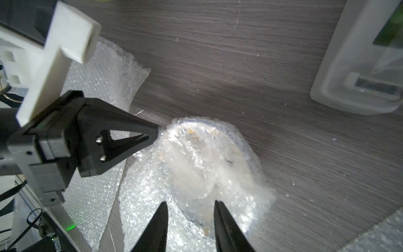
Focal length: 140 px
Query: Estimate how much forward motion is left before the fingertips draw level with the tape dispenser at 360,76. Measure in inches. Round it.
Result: Approx. 2 inches.
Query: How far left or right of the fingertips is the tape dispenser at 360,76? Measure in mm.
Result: Right 128 millimeters.
